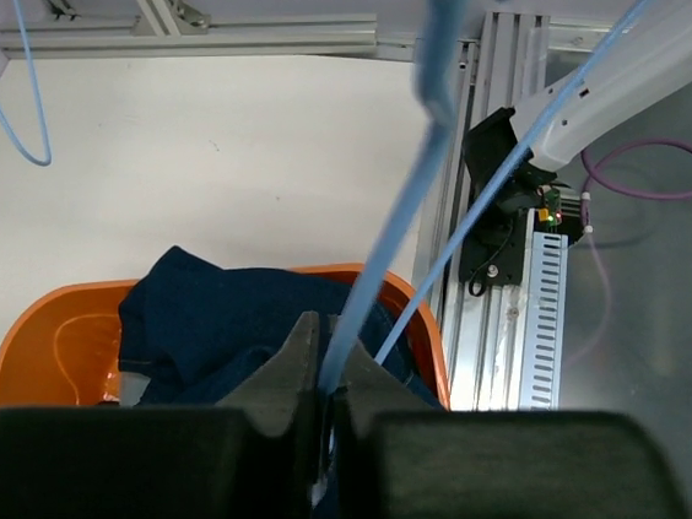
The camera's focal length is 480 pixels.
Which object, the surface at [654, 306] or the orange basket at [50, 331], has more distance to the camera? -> surface at [654, 306]
